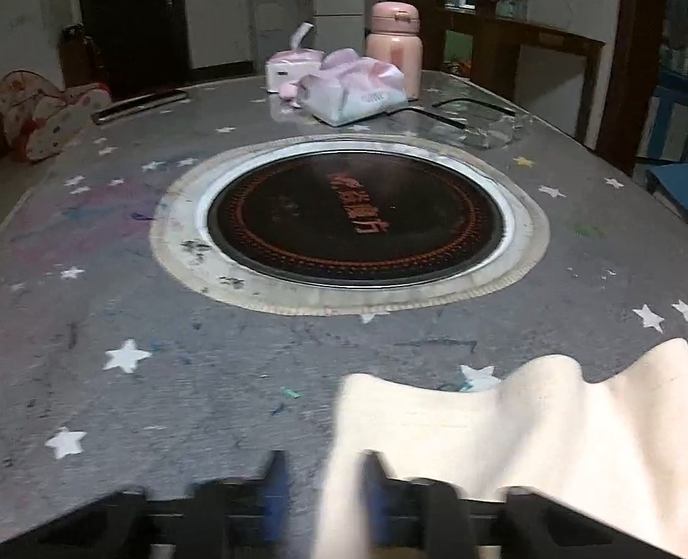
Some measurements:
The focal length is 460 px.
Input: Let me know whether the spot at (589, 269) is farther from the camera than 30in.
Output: no
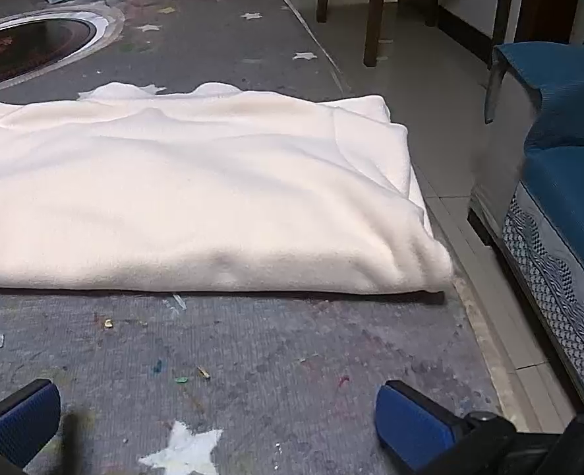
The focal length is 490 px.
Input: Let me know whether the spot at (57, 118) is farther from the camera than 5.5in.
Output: yes
